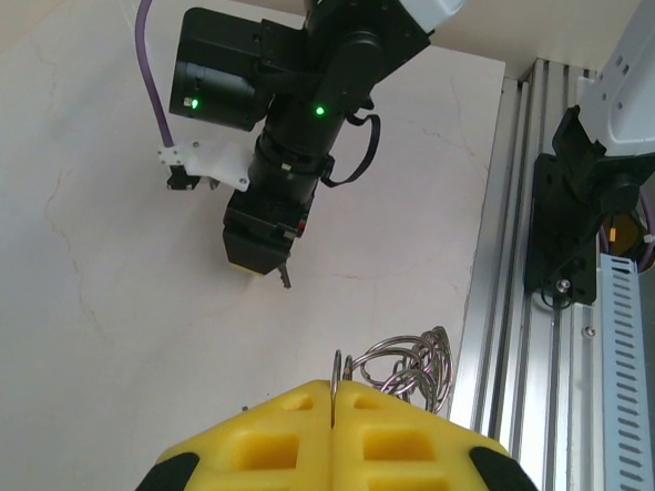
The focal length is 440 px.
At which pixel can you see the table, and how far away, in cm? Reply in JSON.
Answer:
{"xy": [105, 265], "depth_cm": 45.1}

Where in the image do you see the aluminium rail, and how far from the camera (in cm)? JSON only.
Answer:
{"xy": [504, 265], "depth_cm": 47.3}

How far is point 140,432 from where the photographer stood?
0.369 metres

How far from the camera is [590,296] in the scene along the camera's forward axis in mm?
444

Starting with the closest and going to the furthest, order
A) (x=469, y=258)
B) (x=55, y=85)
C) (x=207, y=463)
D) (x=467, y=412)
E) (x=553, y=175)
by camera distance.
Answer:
(x=207, y=463), (x=467, y=412), (x=469, y=258), (x=553, y=175), (x=55, y=85)

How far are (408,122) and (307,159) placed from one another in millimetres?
305

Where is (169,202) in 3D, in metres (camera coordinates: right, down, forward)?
(-0.181, -0.049, 0.496)

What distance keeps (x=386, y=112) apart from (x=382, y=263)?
23.4cm

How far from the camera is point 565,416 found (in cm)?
38.9

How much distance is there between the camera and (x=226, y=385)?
393mm

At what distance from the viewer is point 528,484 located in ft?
0.184

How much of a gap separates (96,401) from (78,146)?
321mm

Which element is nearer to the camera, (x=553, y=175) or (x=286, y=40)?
(x=286, y=40)

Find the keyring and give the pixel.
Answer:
[407, 362]

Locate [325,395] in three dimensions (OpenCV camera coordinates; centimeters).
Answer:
(0.0, 2.9, 8.3)

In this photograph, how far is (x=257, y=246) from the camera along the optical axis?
362mm

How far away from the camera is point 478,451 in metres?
0.063

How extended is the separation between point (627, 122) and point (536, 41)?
37.2 centimetres

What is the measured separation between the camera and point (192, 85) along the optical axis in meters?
0.273

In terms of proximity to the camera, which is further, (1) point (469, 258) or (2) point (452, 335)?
(1) point (469, 258)
